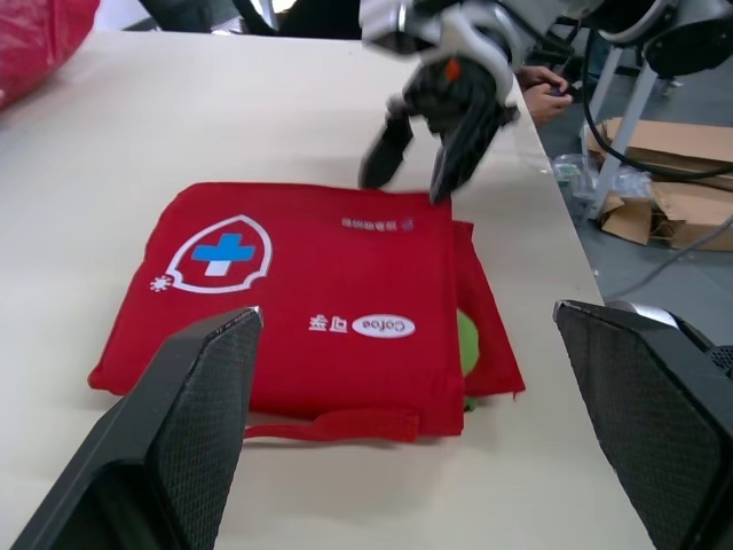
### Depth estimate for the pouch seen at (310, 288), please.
22.9 cm

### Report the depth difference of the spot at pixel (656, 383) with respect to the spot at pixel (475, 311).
-18.6 cm

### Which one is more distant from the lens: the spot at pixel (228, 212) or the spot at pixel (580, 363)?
the spot at pixel (228, 212)

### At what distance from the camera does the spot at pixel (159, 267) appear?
24.3 cm

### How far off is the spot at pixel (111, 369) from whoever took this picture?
20.8 cm

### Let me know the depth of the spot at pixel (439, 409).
19.8 cm

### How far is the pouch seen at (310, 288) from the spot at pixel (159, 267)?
8.6 cm

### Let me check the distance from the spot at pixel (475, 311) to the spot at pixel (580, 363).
16.0 cm

